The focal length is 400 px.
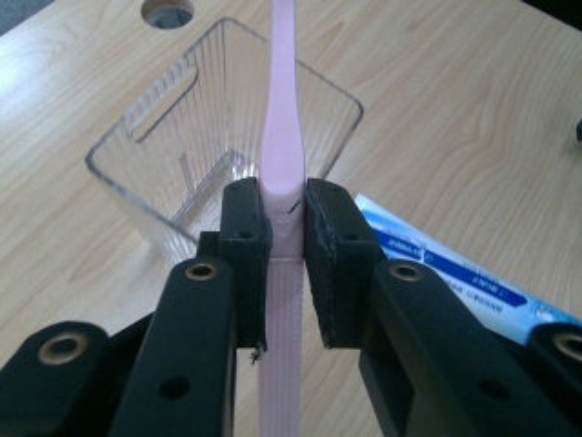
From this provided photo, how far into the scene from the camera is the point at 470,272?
0.866ft

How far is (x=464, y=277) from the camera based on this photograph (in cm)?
26.2

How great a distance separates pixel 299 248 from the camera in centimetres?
10.4

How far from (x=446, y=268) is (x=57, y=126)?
11.95 inches

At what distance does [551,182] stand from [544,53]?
14.4 cm

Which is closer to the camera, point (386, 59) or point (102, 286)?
point (102, 286)

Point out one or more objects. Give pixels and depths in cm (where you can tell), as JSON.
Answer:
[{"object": "clear ribbed box", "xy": [144, 144]}, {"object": "pink toothbrush handle", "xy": [277, 137], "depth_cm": 10.3}]

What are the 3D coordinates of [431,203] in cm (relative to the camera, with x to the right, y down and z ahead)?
(10.7, -1.2, 31.3)

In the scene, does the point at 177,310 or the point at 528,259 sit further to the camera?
the point at 528,259

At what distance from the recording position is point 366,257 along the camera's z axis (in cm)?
8.2

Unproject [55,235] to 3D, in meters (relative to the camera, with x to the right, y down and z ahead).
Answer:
(-0.164, 0.012, 0.261)

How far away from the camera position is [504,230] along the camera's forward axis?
1.026 feet

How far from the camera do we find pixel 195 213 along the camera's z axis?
28.1cm

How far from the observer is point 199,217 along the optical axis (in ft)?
0.919

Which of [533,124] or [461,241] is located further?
[533,124]

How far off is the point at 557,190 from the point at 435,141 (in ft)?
0.337

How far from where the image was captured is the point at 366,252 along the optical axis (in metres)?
0.082

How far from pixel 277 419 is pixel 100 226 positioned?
0.702 ft
